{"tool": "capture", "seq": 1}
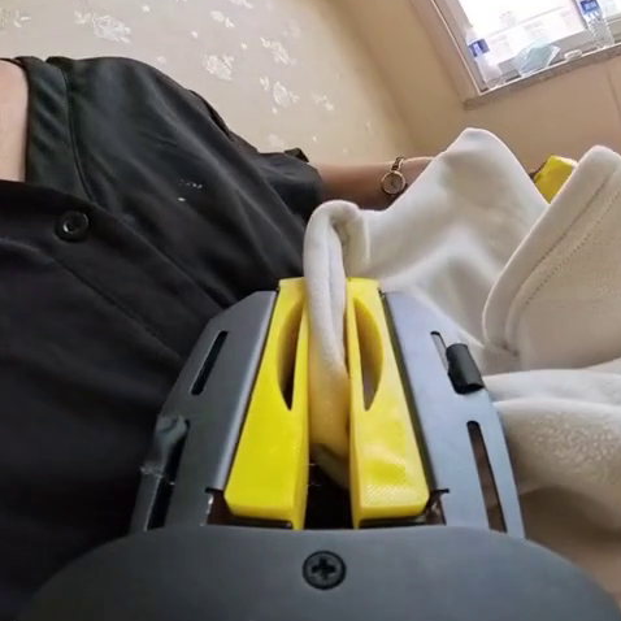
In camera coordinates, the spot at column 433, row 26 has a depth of one hundred twenty-two centimetres.
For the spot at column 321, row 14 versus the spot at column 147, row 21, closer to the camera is the spot at column 147, row 21.
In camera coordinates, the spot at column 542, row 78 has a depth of one hundred seventeen centimetres.
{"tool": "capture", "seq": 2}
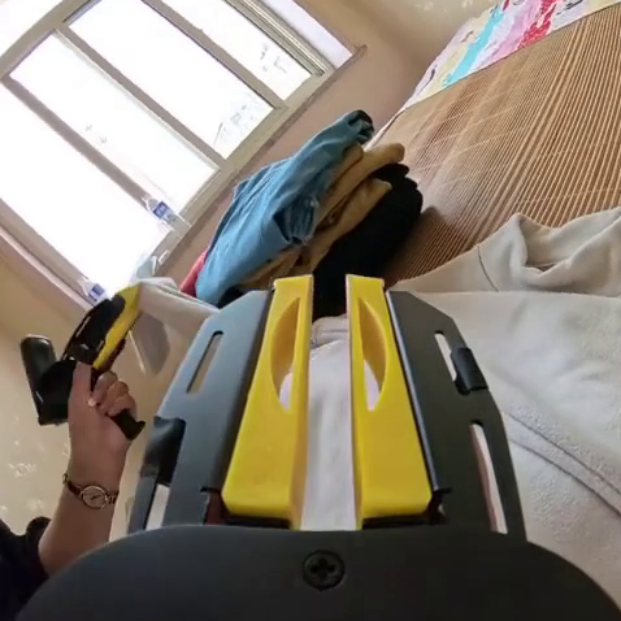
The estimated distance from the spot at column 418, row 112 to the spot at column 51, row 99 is two hundred three centimetres.
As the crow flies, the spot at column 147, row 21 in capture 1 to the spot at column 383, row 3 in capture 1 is one hundred fifteen centimetres.
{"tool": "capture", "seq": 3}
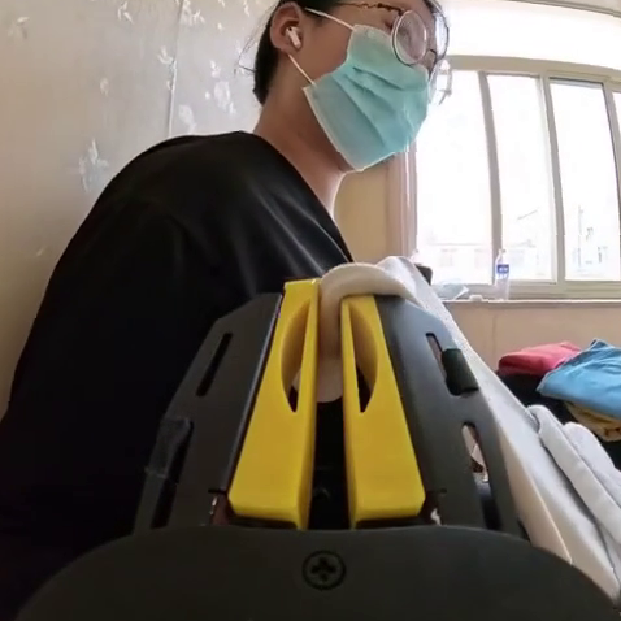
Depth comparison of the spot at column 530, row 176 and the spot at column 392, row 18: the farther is the spot at column 530, row 176.
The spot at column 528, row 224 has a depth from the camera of two hundred ten centimetres.
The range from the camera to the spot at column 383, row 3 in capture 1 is one hundred twenty-three centimetres.
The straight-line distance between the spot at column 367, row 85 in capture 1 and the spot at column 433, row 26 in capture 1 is forty-one centimetres.
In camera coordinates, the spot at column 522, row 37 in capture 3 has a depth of one hundred ninety-four centimetres.
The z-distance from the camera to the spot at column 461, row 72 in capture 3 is two hundred eight centimetres.
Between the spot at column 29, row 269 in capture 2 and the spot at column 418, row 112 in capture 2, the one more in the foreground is the spot at column 418, row 112 in capture 2.
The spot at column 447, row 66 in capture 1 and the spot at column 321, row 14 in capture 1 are fifty-nine centimetres apart.
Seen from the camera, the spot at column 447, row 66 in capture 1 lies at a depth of one hundred thirty-two centimetres.
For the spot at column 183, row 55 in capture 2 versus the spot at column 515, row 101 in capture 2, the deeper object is the spot at column 183, row 55 in capture 2.
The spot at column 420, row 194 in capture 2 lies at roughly sixty-seven centimetres from the camera.
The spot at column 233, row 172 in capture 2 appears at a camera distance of one hundred eighty-four centimetres.
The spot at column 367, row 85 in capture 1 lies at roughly one hundred thirty-six centimetres from the camera.
